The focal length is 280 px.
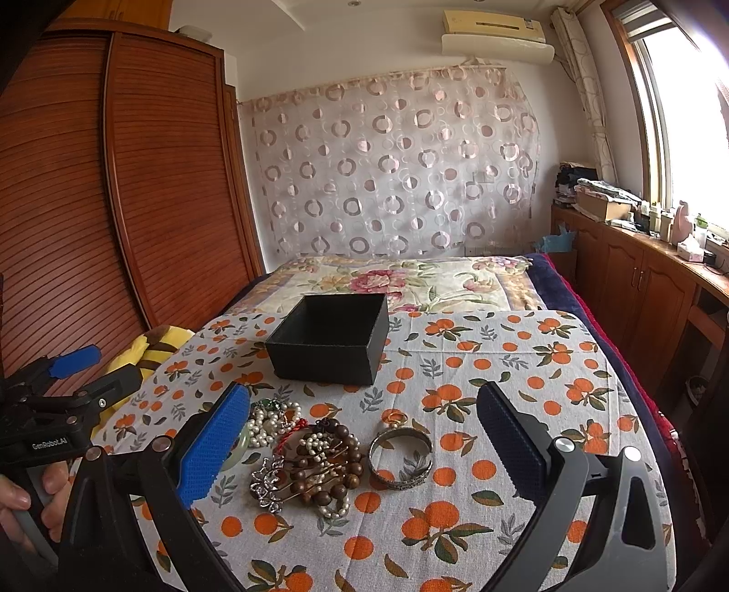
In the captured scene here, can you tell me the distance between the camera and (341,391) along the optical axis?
1.019ft

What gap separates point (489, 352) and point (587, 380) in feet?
0.448

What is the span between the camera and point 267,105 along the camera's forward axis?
1799 mm

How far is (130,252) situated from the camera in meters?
0.689

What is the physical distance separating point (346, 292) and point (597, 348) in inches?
40.96

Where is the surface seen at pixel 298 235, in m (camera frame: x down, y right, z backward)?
(-0.613, -0.552, -2.297)

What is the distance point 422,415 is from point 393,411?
0.029 metres

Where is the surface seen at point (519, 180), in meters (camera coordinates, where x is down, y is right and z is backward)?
(-0.956, 1.176, -1.717)

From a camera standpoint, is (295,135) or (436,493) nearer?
(436,493)

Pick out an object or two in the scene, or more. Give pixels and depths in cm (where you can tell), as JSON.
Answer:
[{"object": "tabletop", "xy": [523, 387], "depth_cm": 26.4}, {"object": "black box", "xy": [330, 339]}]

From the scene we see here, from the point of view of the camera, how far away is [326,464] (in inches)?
8.52

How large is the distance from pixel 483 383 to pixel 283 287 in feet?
3.679

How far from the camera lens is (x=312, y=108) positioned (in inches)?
69.98

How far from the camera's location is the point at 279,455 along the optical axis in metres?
0.236

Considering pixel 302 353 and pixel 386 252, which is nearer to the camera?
pixel 302 353

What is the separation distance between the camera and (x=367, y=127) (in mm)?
1795

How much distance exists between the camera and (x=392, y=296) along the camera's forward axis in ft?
3.702
